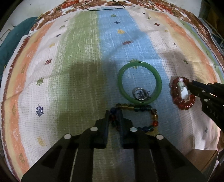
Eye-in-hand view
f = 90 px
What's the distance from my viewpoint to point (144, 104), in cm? 11.9 cm.
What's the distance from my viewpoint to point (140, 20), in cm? 20.7 cm.
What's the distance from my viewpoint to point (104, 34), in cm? 17.4 cm.
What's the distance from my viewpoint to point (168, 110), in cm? 11.5 cm.
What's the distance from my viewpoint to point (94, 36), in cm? 17.1 cm.
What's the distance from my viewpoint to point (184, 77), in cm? 12.1 cm.
